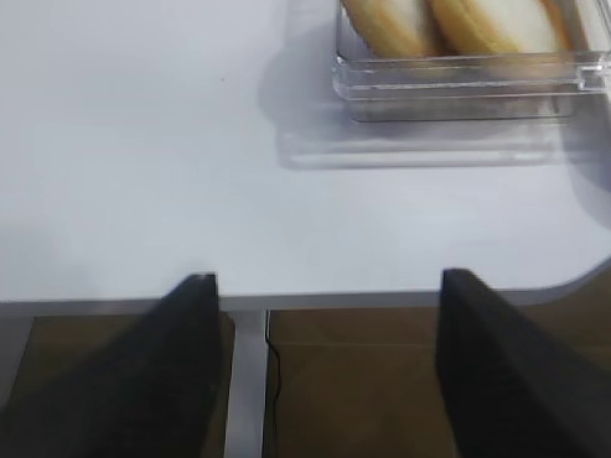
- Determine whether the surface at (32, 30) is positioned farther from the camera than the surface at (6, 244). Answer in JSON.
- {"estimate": true}
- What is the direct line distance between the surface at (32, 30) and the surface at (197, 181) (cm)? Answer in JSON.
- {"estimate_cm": 18.2}
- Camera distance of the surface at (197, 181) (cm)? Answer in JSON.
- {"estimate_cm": 33.8}
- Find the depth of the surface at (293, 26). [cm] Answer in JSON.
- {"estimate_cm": 40.1}
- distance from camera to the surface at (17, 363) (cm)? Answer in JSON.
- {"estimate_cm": 115.3}
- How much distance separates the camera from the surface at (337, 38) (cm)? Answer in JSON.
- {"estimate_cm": 32.3}
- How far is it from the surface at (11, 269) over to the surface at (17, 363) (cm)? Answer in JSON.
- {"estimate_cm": 94.3}
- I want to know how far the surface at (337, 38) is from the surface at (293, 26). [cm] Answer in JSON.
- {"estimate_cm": 8.9}
